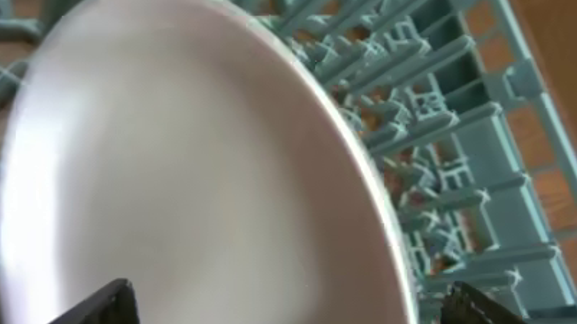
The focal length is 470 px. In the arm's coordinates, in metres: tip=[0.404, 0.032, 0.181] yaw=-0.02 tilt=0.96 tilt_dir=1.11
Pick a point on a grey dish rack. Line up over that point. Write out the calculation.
Grey dish rack: pixel (508, 166)
Going straight down, the gripper lands at: (180, 313)
Gap right in the picture ≈ 0.276 m
Gap up in the picture ≈ 0.118 m
Picture right, in the arm's axes = (cos(yaw), sin(yaw)) = (cos(-0.02), sin(-0.02)) = (1.000, -0.020)
Picture up, in the arm's axes = (-sin(yaw), cos(yaw)) = (0.020, 1.000)
Move = gap right * picture right + gap up * picture up = 0.276 * (1.000, -0.020) + 0.118 * (0.020, 1.000) = (0.278, 0.112) m
Goal = tip + move = (0.404, 0.032) + (0.278, 0.112) = (0.682, 0.144) m
Distance to move = sqrt(0.278^2 + 0.112^2) = 0.300 m
Lined up to begin with (within 0.02 m)? 0.300 >= 0.02, so no
